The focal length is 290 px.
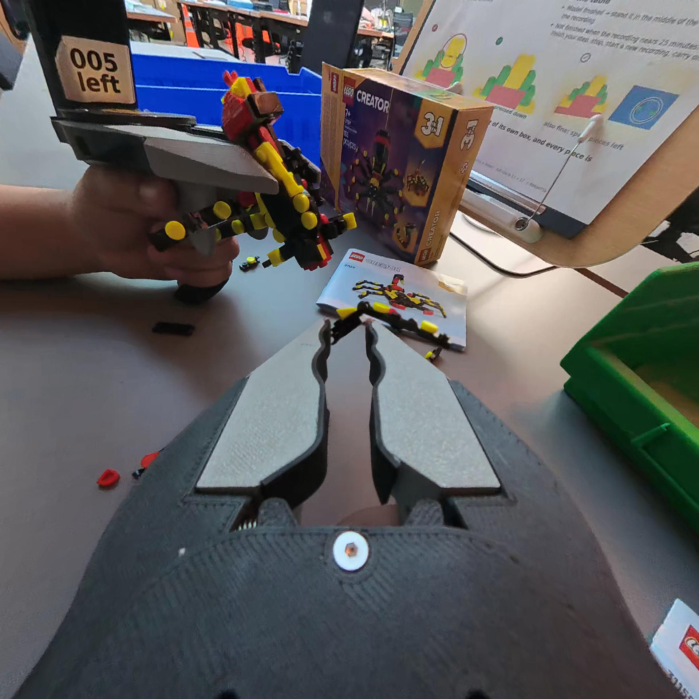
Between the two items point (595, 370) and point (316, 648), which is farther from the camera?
point (595, 370)

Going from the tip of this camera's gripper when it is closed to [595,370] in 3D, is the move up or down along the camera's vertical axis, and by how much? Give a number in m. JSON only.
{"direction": "down", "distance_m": 0.028}

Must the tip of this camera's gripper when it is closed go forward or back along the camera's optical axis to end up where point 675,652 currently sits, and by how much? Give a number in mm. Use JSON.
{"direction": "back", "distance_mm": 19}

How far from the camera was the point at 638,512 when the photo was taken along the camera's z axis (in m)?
0.18

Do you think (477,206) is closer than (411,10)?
Yes

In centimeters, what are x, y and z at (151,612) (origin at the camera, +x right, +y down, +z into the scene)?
(-2.9, 3.8, 4.3)

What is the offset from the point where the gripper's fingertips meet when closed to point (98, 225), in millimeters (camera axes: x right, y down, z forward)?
(-171, -70, 47)

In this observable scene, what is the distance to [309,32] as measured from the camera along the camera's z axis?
53.63 inches

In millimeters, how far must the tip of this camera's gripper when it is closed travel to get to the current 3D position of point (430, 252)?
212

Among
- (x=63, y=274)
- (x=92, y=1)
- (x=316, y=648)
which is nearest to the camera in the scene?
(x=316, y=648)

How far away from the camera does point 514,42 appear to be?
0.28m

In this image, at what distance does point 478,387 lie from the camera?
0.23m

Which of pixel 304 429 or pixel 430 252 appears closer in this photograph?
pixel 304 429

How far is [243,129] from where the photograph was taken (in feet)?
0.42

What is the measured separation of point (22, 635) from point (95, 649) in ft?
0.48

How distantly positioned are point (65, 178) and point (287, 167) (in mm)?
422

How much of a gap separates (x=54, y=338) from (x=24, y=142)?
1.464 ft

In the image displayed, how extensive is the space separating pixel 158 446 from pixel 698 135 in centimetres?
41.4

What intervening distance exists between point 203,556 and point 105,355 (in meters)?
0.22

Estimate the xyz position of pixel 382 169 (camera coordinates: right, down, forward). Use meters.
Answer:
(0.033, -0.185, 0.301)

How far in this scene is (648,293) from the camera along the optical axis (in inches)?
6.95

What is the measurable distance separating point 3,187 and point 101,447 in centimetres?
20.8

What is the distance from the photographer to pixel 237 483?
6.4 centimetres

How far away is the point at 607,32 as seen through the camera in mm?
234

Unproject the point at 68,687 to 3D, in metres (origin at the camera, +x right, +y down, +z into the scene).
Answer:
(-0.035, 0.043, 0.037)

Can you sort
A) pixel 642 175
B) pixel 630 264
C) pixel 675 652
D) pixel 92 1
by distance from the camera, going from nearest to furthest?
pixel 675 652 → pixel 92 1 → pixel 642 175 → pixel 630 264

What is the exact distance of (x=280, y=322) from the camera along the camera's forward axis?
24.9 cm
